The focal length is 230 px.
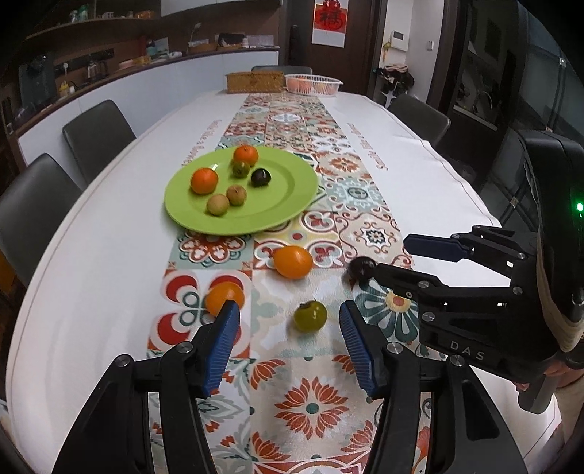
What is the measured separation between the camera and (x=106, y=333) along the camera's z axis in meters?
0.163

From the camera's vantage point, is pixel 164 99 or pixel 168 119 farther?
pixel 164 99

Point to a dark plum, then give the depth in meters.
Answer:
(360,269), 0.212 meters

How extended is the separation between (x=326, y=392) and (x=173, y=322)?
0.151m

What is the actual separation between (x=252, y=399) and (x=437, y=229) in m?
0.327

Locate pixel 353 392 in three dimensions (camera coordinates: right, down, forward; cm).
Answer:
(5.3, 12.0, 15.3)

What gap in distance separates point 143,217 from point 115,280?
0.353ft

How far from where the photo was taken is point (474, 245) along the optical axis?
12.5cm

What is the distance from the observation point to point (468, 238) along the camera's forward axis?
0.129 meters

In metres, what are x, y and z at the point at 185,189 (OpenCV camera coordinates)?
(-0.150, -0.084, 0.293)

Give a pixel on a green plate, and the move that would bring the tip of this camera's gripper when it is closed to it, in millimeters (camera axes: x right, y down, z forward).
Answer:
[285,204], offset (-5, -88, 146)

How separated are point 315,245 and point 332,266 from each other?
0.034 m

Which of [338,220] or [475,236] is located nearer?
[475,236]

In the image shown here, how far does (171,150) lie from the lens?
1.372ft

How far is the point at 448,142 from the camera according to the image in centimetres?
153.3

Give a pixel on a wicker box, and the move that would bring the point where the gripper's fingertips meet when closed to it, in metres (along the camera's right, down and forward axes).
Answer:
(254, 81), offset (-0.151, -0.763, 0.647)

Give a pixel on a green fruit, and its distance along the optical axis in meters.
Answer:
(310, 316), 0.175 meters

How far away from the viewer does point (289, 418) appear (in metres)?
0.138

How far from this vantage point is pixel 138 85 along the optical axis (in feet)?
2.890

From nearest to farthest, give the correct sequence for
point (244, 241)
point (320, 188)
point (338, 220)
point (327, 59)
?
point (244, 241), point (338, 220), point (320, 188), point (327, 59)

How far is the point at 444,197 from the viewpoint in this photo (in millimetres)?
353
